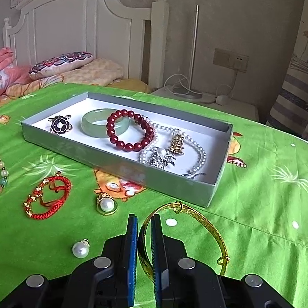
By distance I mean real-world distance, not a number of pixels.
distance from the spot at x=132, y=297 to the spot at x=78, y=278 ... 2 cm
depth at the spot at x=185, y=127 ... 36 cm
farther from viewpoint the spot at x=211, y=122 vs the spot at x=78, y=278 ... the spot at x=211, y=122
shallower of the spot at x=268, y=19 and the spot at x=250, y=158 ... the spot at x=250, y=158
the spot at x=132, y=297 or the spot at x=234, y=181 nearer camera ... the spot at x=132, y=297
3D distance between the spot at x=250, y=158 and the spot at x=234, y=181 ... 8 cm
estimated 3D distance, the spot at x=185, y=127 to the spot at x=211, y=122 ... 5 cm
